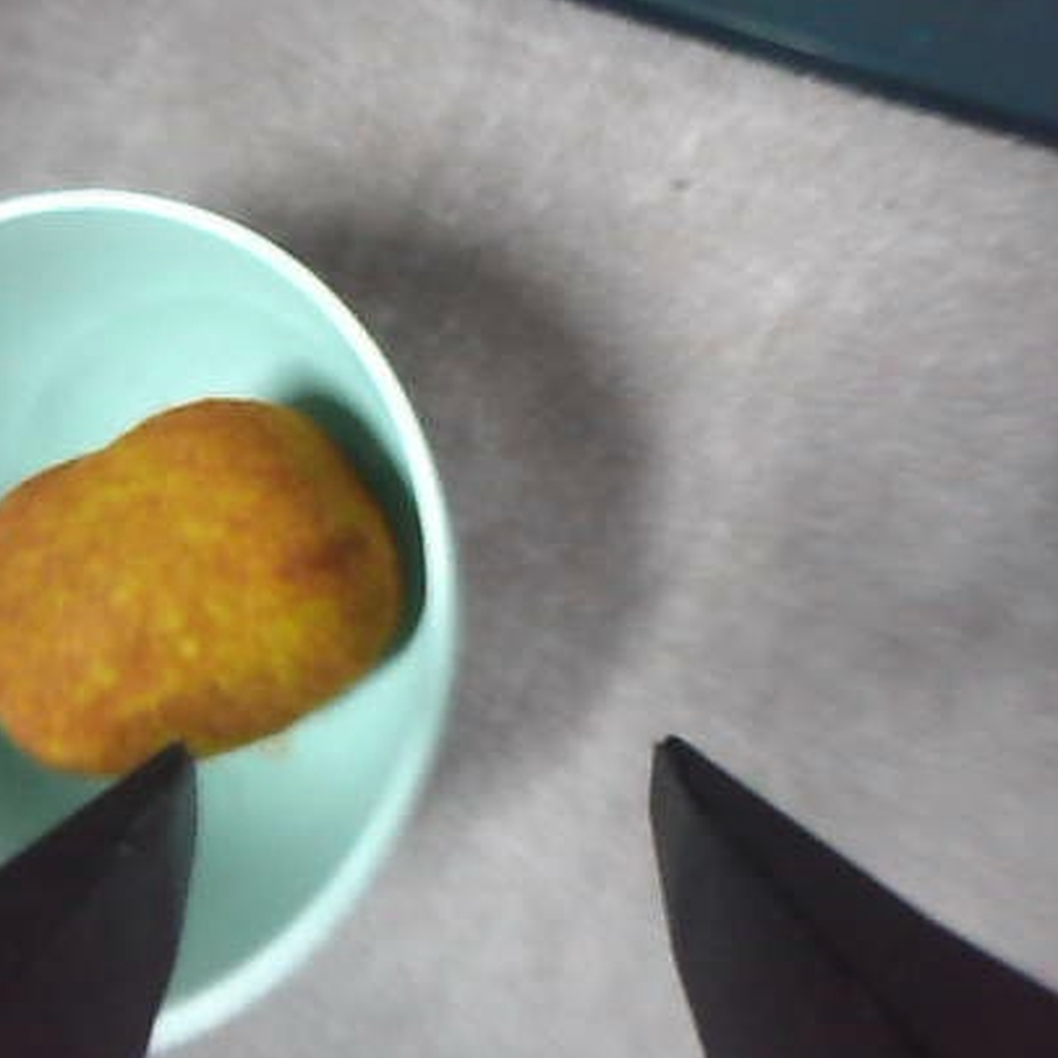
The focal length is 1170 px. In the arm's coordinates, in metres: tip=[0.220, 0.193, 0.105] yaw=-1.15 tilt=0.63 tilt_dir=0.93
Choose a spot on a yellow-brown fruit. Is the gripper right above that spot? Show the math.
Yellow-brown fruit: at (184, 578)
Where the gripper would land: (579, 754)
Gap right in the image ≈ -0.048 m
Gap up in the image ≈ 0.026 m
Image right, in the arm's axes = (cos(yaw), sin(yaw)) = (cos(-1.15), sin(-1.15)) = (0.408, -0.913)
Image up, in the arm's axes = (-sin(yaw), cos(yaw)) = (0.913, 0.408)
Move = gap right × image right + gap up × image up = -0.048 × (0.408, -0.913) + 0.026 × (0.913, 0.408) = (0.004, 0.054) m
Target = tip + move = (0.220, 0.193) + (0.004, 0.054) = (0.224, 0.247) m
Length of the move = √(0.004² + 0.054²) = 0.054 m
Lined up (within 0.02 m)? 0.054 ≥ 0.02, so no
